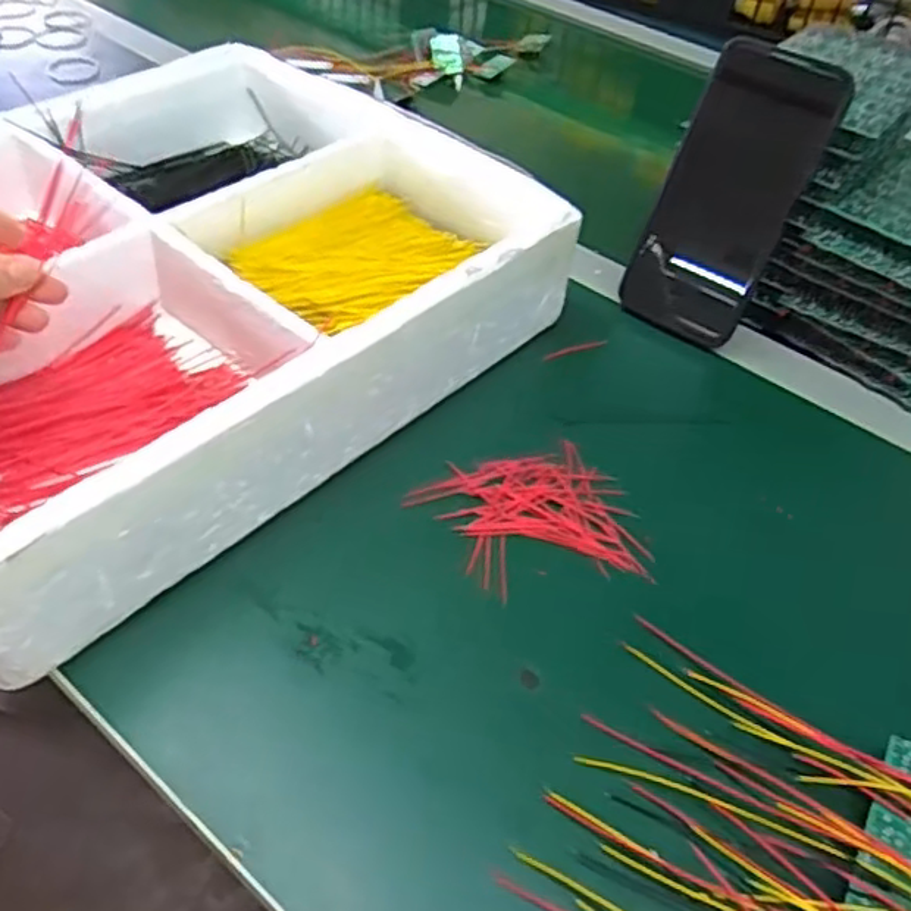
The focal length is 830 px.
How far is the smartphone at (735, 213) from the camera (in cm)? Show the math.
Edges: (794, 54), (669, 332)
True size parallel to the image plane ≈ 18.5 cm
Size in the image = sqrt((794 - 669)^2 + (332 - 54)^2) = 305 px
Depth = focal length * true size / size in the image = 830 * 18.5 / 305 = 50.3 cm
